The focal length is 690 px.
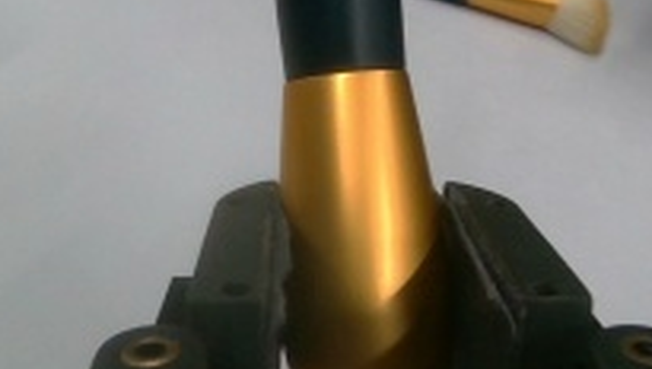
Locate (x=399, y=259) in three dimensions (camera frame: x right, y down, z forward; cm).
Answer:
(0.8, 0.9, 7.9)

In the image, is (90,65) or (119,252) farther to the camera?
(90,65)

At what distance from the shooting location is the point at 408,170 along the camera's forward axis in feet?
0.267

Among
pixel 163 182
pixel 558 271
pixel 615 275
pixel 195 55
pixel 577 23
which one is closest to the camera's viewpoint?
pixel 558 271

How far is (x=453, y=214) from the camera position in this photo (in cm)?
8.5

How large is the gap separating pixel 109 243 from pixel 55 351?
4.2 centimetres

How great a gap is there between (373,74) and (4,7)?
26.1cm

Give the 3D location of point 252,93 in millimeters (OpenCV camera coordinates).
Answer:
(-31, -38, 290)

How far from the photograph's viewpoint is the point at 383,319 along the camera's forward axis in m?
0.078

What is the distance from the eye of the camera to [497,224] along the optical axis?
0.268 ft

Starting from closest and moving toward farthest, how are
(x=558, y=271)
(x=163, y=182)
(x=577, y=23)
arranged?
(x=558, y=271)
(x=163, y=182)
(x=577, y=23)

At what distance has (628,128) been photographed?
339 millimetres

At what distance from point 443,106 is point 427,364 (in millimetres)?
246

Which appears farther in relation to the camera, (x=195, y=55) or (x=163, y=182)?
(x=195, y=55)

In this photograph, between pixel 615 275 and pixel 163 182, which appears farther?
pixel 615 275

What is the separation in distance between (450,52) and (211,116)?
0.135m

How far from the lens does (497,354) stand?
70mm

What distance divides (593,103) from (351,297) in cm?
30.2

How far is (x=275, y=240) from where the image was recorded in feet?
0.257

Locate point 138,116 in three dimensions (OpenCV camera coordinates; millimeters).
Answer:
(-73, -26, 265)

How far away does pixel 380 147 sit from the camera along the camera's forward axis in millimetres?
80

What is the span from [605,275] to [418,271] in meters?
0.212

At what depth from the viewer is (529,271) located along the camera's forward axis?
0.234ft
